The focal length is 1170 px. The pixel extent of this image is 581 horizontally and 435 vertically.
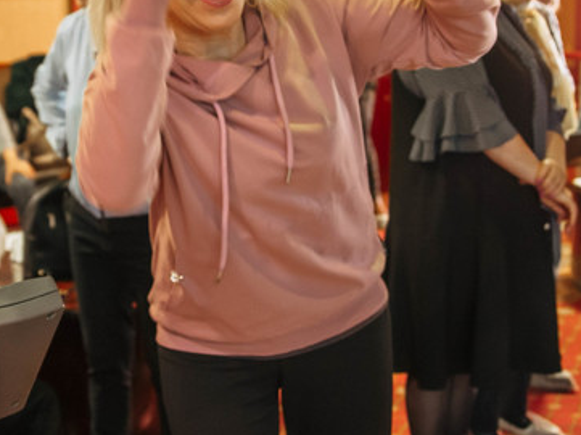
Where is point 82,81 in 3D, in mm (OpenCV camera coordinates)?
(-517, -339, 2889)

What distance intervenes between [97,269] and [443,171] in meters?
0.90

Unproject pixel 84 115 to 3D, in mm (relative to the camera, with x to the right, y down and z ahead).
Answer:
(-268, -133, 1512)

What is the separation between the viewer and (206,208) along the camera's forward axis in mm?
1617

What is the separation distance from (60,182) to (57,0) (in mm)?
4835

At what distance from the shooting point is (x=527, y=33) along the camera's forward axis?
2913 mm

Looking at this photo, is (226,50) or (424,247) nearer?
(226,50)

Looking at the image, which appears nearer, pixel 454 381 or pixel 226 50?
pixel 226 50

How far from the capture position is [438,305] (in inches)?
109

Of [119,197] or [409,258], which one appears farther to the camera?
[409,258]

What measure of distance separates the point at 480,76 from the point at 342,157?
110cm

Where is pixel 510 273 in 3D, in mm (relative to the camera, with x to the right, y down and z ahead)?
(538, 135, 2867)

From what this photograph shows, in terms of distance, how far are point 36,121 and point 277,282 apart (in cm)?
442

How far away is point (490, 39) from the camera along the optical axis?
166cm

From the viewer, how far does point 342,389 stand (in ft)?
5.57

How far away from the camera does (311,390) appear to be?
5.54 ft

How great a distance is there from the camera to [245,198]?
1.61 m

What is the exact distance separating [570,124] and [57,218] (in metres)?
1.49

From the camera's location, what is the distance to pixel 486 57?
273 cm

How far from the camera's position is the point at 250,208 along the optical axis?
1.61m

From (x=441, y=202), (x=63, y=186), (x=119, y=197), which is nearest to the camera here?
(x=119, y=197)

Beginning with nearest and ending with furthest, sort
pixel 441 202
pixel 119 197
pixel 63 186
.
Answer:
pixel 119 197
pixel 441 202
pixel 63 186

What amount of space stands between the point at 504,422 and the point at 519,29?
1.44 meters
